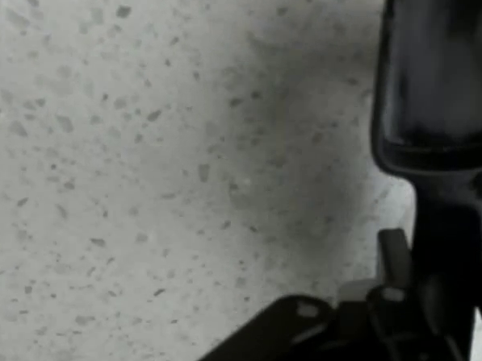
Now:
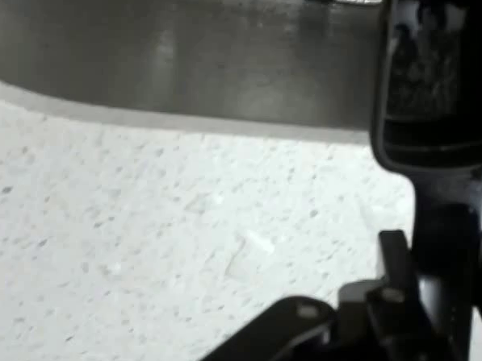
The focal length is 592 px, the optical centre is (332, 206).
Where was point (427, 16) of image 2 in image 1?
moved
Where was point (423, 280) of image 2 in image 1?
moved
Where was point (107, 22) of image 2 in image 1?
out of view
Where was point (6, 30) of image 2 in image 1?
out of view
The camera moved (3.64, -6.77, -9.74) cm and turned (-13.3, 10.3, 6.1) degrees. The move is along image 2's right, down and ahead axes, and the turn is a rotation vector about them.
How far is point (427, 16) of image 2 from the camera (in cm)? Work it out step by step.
In image 1: it moved, so can't triangulate
Depth by eye ≈ 13.7 cm
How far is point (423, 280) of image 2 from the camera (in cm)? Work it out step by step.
In image 1: it moved, so can't triangulate
Depth by eye ≈ 15.6 cm
